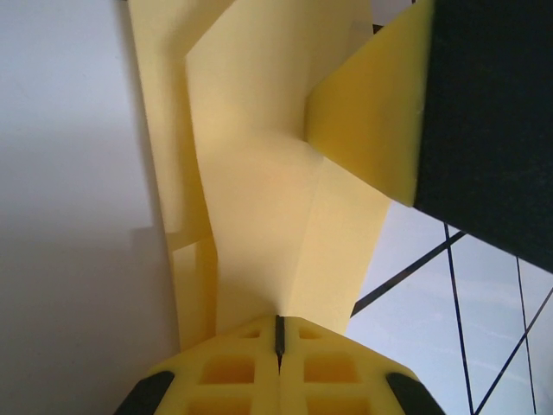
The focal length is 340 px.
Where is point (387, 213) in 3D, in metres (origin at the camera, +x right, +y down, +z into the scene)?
(0.045, 0.002, 0.136)

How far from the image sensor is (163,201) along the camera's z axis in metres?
0.08

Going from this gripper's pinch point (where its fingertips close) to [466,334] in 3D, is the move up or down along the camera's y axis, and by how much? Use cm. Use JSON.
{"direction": "down", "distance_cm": 3.3}

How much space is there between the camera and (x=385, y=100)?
0.06 meters

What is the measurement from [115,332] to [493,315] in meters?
0.22

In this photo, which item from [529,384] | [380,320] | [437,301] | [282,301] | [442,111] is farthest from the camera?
[529,384]

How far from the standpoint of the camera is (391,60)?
0.06 m

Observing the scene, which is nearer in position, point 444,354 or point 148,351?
point 148,351

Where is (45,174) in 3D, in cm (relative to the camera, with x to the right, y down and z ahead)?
(-4.4, -0.7, 6.5)

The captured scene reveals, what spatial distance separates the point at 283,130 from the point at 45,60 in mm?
55

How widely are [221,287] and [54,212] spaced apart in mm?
40

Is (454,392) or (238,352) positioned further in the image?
(454,392)

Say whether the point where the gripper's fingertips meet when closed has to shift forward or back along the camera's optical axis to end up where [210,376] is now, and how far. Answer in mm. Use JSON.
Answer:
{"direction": "back", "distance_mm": 23}

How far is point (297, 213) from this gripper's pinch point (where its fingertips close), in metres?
0.03

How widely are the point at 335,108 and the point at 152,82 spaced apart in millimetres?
42

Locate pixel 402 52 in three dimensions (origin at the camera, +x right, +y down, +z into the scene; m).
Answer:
(0.022, -0.027, 0.058)

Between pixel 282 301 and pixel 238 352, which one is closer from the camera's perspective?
pixel 238 352

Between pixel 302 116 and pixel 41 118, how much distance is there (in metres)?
0.06

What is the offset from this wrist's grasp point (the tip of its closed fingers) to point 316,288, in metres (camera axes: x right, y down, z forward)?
(0.012, -0.009, 0.015)

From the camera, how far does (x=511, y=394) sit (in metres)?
0.22

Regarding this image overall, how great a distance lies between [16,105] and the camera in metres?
0.06

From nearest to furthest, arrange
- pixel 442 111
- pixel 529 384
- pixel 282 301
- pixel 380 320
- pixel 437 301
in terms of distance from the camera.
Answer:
pixel 442 111 < pixel 282 301 < pixel 380 320 < pixel 437 301 < pixel 529 384

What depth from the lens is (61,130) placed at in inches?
2.62

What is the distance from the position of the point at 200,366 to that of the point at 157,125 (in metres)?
0.05

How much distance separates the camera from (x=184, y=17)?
0.257 ft

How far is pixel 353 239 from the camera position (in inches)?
4.76

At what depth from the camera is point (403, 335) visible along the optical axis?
14.3 cm
